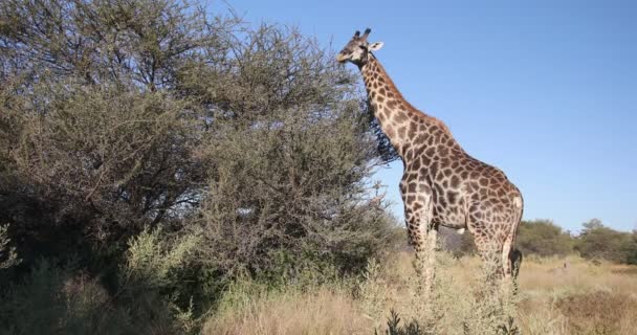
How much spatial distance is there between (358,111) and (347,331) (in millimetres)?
4249

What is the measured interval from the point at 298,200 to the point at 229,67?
282cm

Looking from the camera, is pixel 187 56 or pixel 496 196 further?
pixel 187 56

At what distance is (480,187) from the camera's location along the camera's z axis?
22.7 ft

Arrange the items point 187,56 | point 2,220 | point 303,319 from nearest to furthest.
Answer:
point 303,319 < point 2,220 < point 187,56

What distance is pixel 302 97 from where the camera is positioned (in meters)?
9.20

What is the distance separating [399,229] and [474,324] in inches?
238

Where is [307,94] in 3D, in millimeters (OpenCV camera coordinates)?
(-184, -1220, 9266)

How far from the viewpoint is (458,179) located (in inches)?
279

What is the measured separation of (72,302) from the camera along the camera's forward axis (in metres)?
5.31

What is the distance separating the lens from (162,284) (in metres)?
6.01

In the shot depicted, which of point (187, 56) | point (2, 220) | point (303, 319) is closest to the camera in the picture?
point (303, 319)

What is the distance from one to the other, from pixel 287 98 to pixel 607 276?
14.0 metres

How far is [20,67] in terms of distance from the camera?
802 cm

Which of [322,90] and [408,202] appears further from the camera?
[322,90]

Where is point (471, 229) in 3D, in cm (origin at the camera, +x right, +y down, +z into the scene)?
(190, 77, 684)

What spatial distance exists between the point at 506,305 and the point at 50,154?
551 cm

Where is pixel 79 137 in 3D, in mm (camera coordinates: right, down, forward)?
(-2828, -353, 6531)

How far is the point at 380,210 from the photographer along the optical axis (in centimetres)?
814

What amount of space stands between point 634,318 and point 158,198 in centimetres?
676

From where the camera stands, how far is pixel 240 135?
750cm

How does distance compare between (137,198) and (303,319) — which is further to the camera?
(137,198)

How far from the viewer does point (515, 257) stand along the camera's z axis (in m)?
7.04
